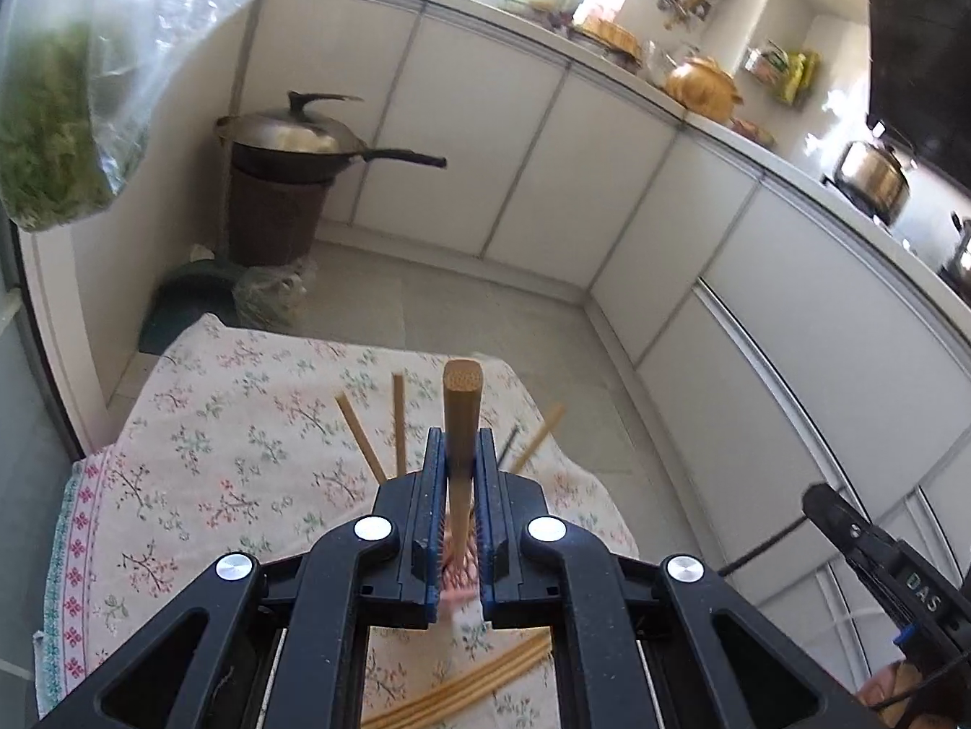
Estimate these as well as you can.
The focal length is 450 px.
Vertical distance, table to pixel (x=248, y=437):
0mm
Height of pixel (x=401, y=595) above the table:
330mm
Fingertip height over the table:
304mm
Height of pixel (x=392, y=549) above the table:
327mm
